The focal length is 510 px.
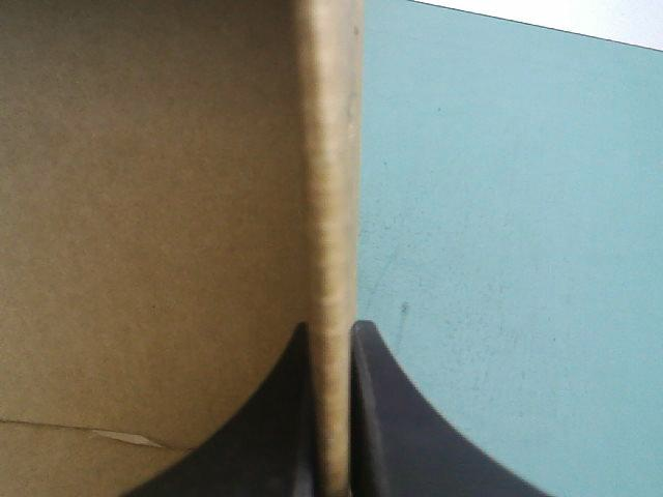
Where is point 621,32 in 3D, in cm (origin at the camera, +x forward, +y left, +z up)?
(58.5, -32.9, 21.7)

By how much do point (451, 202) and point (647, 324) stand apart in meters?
0.204

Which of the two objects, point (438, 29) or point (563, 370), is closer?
point (563, 370)

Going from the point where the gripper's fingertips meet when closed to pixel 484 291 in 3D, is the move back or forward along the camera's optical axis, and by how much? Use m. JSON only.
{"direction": "forward", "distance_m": 0.342}

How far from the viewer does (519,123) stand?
53.4cm

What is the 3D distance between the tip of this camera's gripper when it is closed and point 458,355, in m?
0.347

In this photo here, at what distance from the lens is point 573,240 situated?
19.28 inches

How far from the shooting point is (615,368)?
44.7 centimetres

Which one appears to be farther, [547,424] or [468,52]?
[468,52]

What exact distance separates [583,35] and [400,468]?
0.636 metres

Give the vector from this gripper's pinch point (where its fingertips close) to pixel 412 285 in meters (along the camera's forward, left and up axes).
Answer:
(0.340, -0.073, -0.023)

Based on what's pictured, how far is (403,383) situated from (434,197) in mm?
417

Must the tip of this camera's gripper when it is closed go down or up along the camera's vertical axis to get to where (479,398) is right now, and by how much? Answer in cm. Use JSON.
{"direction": "down", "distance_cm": 11.3}

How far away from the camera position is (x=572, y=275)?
0.476 metres

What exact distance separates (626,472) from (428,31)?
461 mm

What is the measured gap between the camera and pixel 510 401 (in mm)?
431

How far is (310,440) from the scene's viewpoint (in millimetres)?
76

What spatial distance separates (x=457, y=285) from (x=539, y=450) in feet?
0.481

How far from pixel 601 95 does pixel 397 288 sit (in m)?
0.317

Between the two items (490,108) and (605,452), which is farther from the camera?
(490,108)

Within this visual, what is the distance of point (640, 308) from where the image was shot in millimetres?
469

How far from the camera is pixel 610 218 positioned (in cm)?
50.1

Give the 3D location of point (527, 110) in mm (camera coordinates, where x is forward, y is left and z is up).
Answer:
(541, -207, 120)

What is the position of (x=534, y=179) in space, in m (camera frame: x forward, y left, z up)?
(0.511, -0.202, 0.044)

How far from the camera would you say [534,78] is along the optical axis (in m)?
0.556
